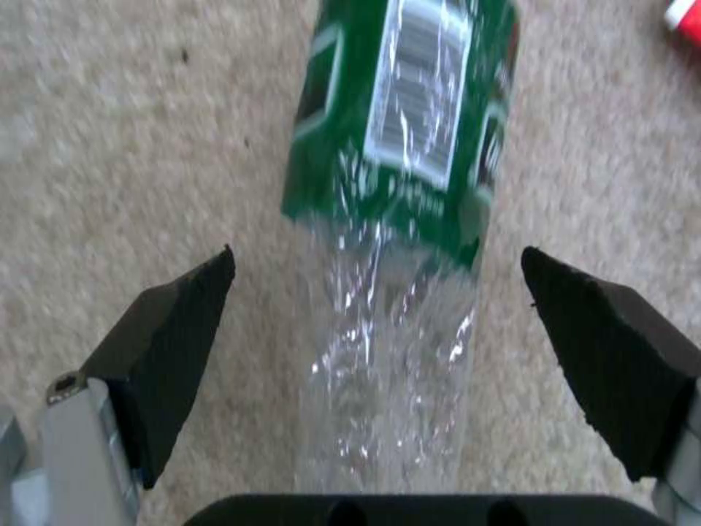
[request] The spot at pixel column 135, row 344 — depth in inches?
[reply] It's 2.9 inches away.
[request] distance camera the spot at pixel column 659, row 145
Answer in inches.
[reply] Maybe 6.3 inches.
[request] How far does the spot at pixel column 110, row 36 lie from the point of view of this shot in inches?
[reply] Looks like 5.1 inches.
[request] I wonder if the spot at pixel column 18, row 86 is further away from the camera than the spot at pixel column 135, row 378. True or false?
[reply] True
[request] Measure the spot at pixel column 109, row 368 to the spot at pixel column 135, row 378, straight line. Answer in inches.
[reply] Estimated: 0.2 inches.
